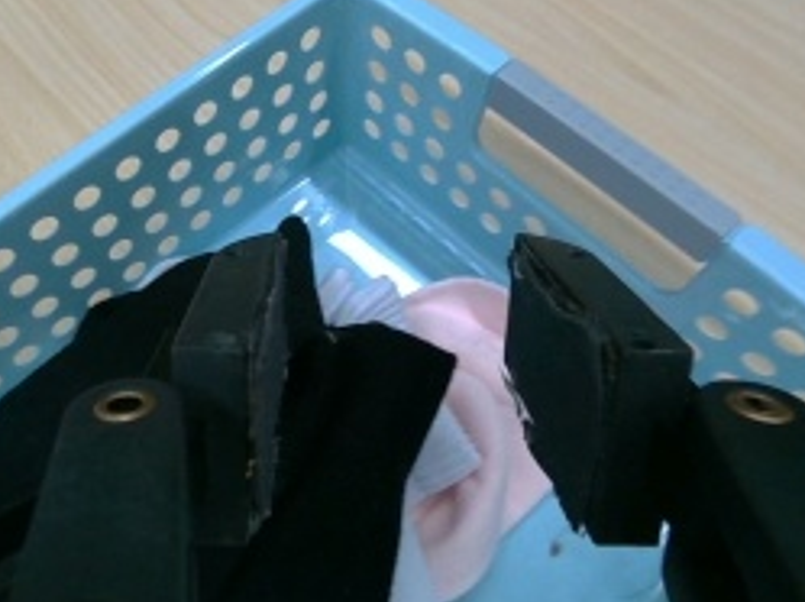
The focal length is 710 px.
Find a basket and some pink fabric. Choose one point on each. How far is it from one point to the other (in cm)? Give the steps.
Basket: at (357, 121), depth ≈ 27.8 cm
Pink fabric: at (457, 309), depth ≈ 24.8 cm
Gap in the image plane ≈ 7.9 cm
Depth gap = 27.8 - 24.8 = 3.0 cm
Straight-line distance = √(gap in the image plane² + depth gap²) = √(7.9² + 3.0²) = 8.5 cm
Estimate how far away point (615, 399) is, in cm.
7.2
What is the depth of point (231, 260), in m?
0.095
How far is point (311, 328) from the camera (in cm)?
18.0
